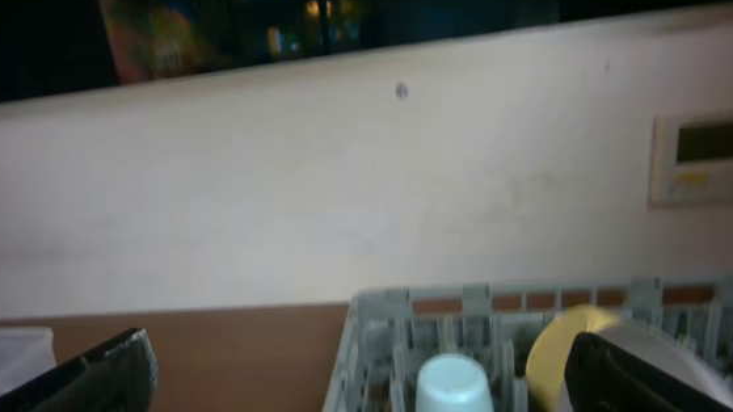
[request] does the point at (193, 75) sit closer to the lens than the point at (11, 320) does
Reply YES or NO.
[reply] YES
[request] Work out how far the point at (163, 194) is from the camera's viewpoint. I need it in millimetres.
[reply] 693
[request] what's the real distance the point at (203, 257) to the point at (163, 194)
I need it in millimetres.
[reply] 125
